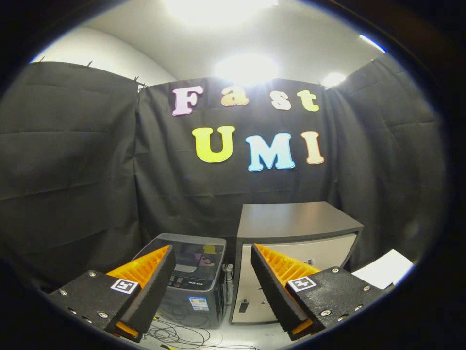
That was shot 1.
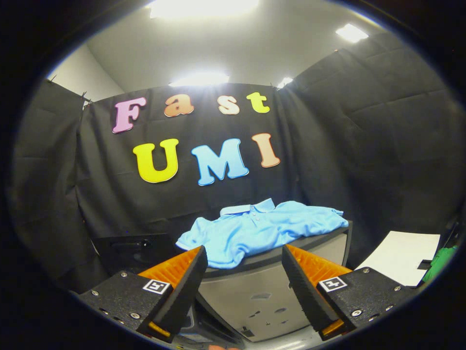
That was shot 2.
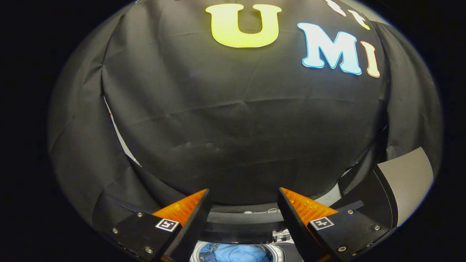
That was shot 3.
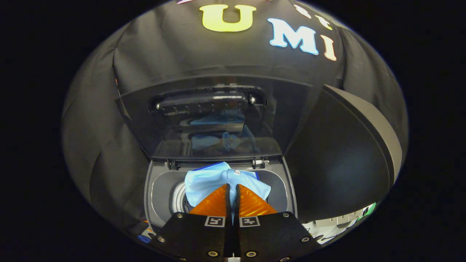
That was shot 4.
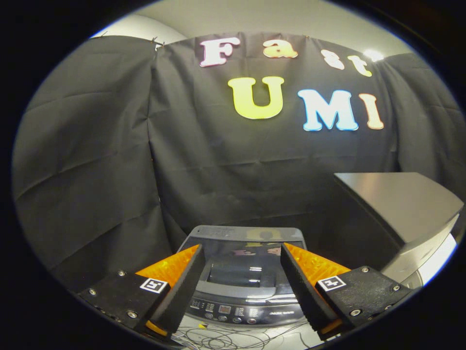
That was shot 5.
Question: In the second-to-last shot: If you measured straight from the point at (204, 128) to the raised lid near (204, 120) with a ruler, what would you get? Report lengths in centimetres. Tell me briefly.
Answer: I'd say 2.1 centimetres.

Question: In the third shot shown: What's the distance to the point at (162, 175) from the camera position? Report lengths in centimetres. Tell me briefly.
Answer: About 62.7 centimetres from the camera.

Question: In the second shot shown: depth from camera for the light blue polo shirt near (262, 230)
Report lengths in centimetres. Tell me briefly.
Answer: Estimated at 31.8 centimetres.

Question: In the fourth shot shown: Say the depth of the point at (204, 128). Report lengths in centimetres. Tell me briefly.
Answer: It's 23.9 centimetres away.

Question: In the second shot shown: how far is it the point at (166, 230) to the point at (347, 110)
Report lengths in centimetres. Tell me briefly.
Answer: ~151.2 centimetres

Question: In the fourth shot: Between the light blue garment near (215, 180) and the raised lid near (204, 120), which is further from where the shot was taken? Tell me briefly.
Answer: Probably the raised lid.

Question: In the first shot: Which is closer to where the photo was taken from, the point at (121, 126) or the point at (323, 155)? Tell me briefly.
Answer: The point at (121, 126) is nearer the lens.

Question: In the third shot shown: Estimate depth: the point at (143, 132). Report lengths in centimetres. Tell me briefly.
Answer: Its depth is about 51.6 centimetres.

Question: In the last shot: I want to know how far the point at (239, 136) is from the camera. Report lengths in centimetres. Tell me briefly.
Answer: The point at (239, 136) sits about 71.4 centimetres away.

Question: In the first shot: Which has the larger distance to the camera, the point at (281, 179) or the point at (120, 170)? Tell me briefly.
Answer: My answer is the point at (281, 179).

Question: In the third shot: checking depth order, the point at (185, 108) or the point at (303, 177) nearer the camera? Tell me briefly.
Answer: The point at (185, 108) is closest.

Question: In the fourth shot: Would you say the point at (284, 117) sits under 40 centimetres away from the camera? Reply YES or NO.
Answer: YES

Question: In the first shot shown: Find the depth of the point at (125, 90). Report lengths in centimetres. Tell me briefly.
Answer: About 74.3 centimetres.

